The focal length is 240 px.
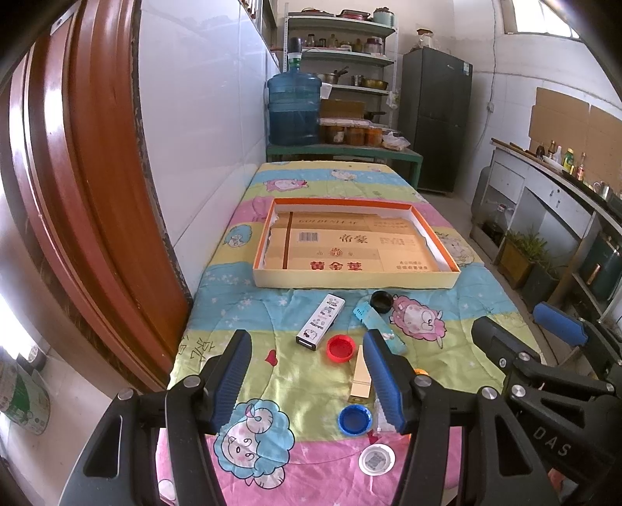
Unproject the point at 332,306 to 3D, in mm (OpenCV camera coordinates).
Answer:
(30, 42, 286)

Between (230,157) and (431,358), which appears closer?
(431,358)

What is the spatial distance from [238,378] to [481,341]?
136 mm

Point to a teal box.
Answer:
(379, 325)

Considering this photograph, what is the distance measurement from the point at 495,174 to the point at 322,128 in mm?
1146

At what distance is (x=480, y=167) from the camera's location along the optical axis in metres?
1.688

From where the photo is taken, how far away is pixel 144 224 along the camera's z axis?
200 millimetres

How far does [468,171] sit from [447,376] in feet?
8.156

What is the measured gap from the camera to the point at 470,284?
0.330m

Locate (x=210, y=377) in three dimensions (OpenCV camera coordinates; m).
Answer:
(-0.036, 0.039, 0.077)

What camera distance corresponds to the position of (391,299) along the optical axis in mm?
295

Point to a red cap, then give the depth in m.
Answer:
(341,348), 0.249 m

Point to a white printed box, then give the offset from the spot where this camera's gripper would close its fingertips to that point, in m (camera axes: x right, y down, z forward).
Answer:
(321, 322), offset (0.015, 0.023, 0.136)

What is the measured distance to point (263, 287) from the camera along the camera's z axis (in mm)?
317

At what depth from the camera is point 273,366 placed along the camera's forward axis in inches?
9.18

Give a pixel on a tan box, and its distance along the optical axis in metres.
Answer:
[362,376], 0.210 metres

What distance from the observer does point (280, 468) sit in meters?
0.152

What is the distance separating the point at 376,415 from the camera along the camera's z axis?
183mm

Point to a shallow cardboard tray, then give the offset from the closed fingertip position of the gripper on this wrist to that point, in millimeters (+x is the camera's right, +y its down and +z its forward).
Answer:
(352, 279), offset (58, -24, 177)

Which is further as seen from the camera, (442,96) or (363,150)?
(442,96)

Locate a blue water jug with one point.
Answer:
[294,108]

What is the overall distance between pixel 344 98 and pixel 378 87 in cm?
38.5

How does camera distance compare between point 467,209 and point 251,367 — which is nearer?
point 251,367
